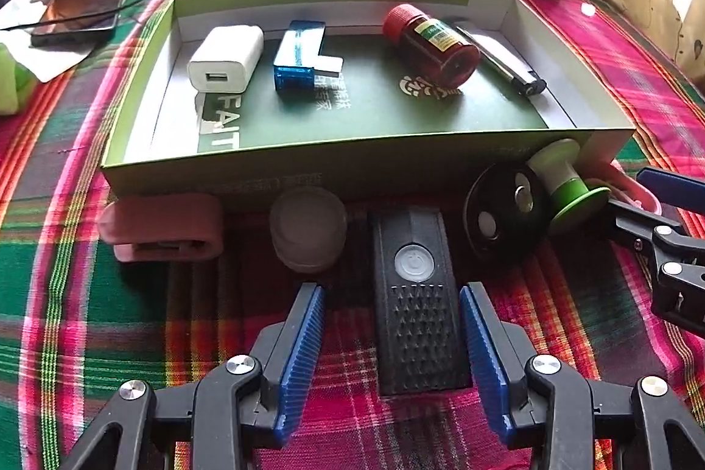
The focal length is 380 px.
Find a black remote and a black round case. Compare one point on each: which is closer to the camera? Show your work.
Black remote: at (418, 300), depth ≈ 11.1 cm
Black round case: at (503, 218), depth ≈ 13.7 cm
Comparison: 11.1 < 13.7
Closer to the camera: black remote
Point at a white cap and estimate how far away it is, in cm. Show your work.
Pixel: (307, 229)
Edges: (270, 230), (346, 230)
Size in pixels = 346 - 270 = 76 px
Physical size ≈ 2.7 cm
Depth = focal length · physical size / size in pixels = 380 · 2.7 / 76 = 13.5 cm
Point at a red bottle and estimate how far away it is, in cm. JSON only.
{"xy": [429, 46], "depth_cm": 18.9}
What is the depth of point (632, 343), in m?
0.131
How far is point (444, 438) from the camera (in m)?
0.104
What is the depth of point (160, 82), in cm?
16.9
